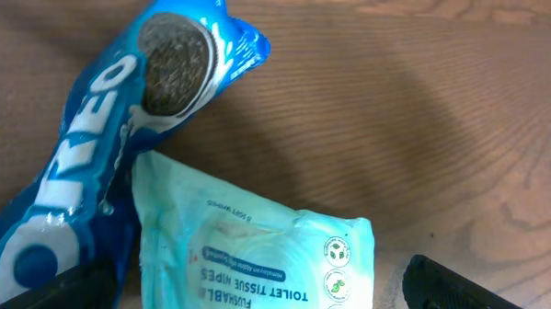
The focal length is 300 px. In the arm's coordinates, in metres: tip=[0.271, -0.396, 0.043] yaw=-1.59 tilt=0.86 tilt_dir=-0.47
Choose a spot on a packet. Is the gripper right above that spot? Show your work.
Packet: at (258, 266)
Where the gripper would land: (227, 268)
Offset right in the picture ≈ 0.014 m
Offset up in the picture ≈ 0.001 m
Picture right, in the arm's axes = (cos(yaw), sin(yaw)) = (cos(-1.59), sin(-1.59)) = (-0.019, -1.000)
Picture up, in the arm's axes = (-sin(yaw), cos(yaw)) = (1.000, -0.019)
Move = offset right · picture right + offset up · picture up = 0.014 · (-0.019, -1.000) + 0.001 · (1.000, -0.019) = (0.001, -0.014) m
Goal = tip + move = (0.271, -0.396) + (0.001, -0.014) = (0.272, -0.410) m
Length of the move = √(0.001² + (-0.014)²) = 0.014 m
Lined up (within 0.02 m)? 0.014 < 0.02, so yes
